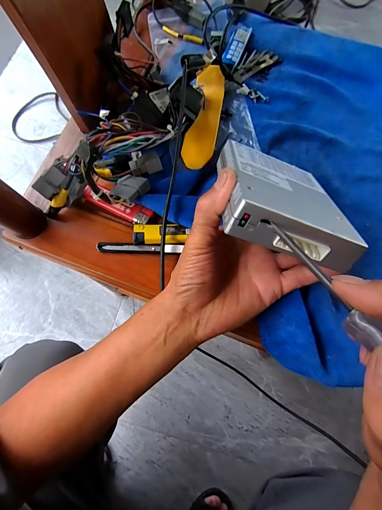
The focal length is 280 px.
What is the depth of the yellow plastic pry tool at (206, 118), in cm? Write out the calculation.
Opposite edges: (215, 64), (193, 169)
Actual size across the line of sight ≈ 13.0 cm
Size in pixels = √((215 - 193)² + (169 - 64)²) = 107 px
Depth = focal length · actual size / size in pixels = 280 · 13.0 / 107 = 34.0 cm
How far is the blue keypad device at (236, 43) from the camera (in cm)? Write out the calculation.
Opposite edges: (244, 25), (226, 64)
Actual size across the line of sight ≈ 5.7 cm
Size in pixels = √((244 - 226)² + (64 - 25)²) = 43 px
Depth = focal length · actual size / size in pixels = 280 · 5.7 / 43 = 37.1 cm
